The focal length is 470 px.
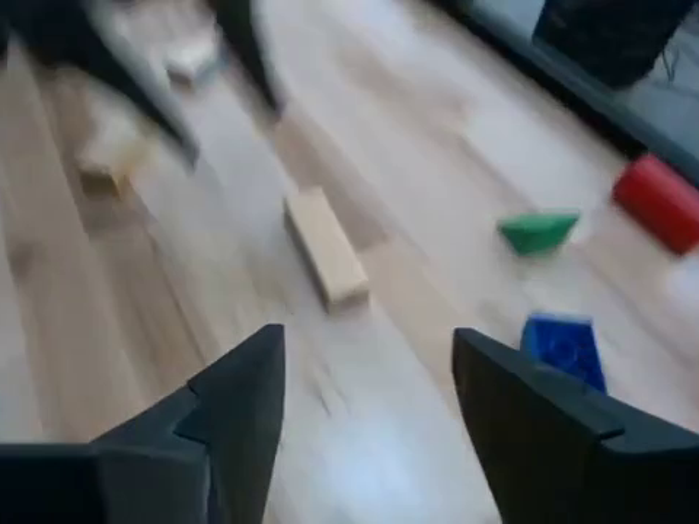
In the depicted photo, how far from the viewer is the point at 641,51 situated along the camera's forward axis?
1.731 metres

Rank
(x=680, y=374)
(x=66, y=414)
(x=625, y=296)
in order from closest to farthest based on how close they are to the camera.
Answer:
1. (x=66, y=414)
2. (x=680, y=374)
3. (x=625, y=296)

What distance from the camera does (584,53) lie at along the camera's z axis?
163.7 centimetres

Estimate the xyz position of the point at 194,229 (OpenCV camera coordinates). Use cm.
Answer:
(-9.5, -2.0, 28.6)

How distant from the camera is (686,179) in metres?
0.320

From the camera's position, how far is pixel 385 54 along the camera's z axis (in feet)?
1.349

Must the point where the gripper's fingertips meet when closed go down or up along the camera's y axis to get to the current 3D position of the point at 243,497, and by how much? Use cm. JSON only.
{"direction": "down", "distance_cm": 1.8}

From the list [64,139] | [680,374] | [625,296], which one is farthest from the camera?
[64,139]

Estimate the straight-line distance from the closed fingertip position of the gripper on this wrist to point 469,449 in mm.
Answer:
142

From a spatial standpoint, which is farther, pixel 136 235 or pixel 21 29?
pixel 136 235

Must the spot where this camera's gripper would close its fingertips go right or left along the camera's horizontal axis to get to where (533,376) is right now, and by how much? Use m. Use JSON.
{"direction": "right", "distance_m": 0.024}

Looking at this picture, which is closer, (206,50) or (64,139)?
(64,139)

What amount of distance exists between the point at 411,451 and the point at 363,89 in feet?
0.909

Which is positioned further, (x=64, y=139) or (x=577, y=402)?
(x=64, y=139)

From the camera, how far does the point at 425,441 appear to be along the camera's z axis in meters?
0.224

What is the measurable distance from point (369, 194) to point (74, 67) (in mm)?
183

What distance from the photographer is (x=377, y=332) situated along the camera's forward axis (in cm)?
25.6

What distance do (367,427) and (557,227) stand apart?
159 mm

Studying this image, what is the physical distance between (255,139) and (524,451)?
0.303 metres

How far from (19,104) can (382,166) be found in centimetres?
27.5

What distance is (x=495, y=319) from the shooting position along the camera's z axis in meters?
0.266

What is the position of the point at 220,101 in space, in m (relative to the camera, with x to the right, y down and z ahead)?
(-0.099, -0.124, 0.360)

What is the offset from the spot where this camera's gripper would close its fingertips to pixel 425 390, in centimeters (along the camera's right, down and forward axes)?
(3.2, 4.6, 12.9)

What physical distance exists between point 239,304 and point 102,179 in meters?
0.129

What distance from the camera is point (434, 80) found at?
39.3cm

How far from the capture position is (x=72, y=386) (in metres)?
0.225

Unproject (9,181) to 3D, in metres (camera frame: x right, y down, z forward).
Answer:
(-0.222, -0.053, 0.298)
